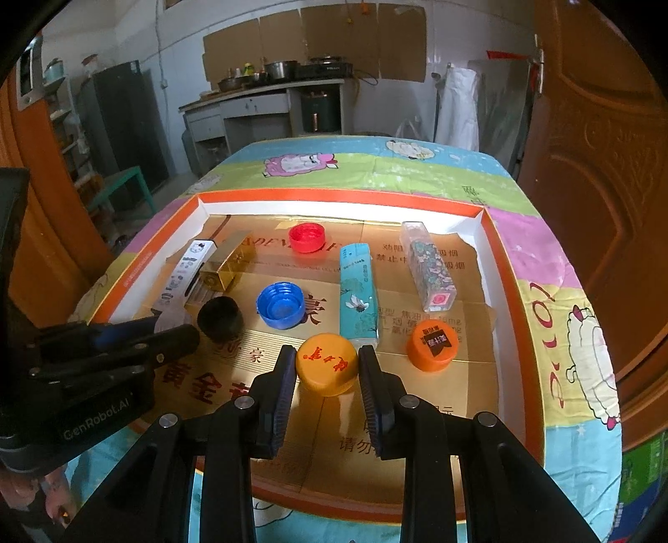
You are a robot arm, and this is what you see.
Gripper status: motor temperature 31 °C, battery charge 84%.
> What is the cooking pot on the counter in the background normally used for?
Cooking food
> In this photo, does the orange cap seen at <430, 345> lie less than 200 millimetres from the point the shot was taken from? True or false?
true
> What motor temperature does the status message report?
31 °C
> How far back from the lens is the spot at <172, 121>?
1852 millimetres
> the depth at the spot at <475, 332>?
146 millimetres
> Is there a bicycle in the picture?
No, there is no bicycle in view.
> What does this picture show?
A black gripper reaches over a cardboard-lined area on a colourful cloth-covered table, where bottle caps and small boxes are laid out, with a wooden door and a kitchen-like counter behind.
